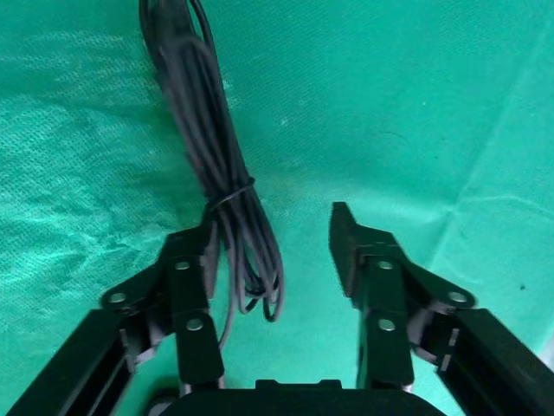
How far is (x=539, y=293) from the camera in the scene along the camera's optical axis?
27.7 centimetres

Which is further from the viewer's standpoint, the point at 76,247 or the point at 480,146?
the point at 480,146

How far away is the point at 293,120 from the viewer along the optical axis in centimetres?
15.9

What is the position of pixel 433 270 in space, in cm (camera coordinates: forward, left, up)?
(22.6, -9.1, -3.7)

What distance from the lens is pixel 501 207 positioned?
0.746ft

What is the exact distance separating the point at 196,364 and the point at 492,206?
20.2 cm

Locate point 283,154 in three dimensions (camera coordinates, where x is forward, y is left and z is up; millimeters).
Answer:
(163, -3, 23)

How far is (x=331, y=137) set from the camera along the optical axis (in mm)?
168

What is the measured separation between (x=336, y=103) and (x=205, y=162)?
0.06 meters

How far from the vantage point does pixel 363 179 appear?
0.18m

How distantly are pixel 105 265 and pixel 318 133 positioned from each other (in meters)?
0.11

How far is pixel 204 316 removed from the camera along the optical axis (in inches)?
3.89

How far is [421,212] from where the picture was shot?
20.6 centimetres

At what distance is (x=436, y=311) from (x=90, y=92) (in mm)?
131

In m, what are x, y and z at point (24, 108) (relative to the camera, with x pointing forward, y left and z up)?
(0.121, 0.085, 0.033)

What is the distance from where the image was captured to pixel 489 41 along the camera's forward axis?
0.18 meters

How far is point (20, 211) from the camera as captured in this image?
0.433 feet

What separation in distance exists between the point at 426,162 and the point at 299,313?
0.331ft

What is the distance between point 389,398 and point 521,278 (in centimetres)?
23.7

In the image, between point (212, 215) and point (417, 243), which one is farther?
point (417, 243)

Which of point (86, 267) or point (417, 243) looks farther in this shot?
point (417, 243)
